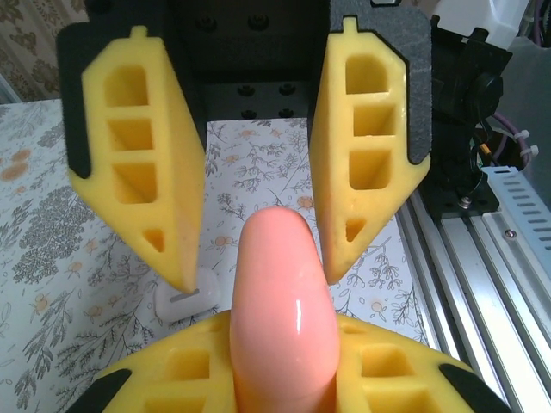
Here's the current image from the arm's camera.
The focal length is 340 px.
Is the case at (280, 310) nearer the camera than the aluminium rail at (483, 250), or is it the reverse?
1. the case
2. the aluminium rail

1

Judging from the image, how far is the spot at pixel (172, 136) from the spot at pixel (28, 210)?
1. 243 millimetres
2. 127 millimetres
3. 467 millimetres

3

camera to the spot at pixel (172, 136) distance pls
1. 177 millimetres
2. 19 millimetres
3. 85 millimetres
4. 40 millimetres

3

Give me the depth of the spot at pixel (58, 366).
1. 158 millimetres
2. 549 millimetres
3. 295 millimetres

3

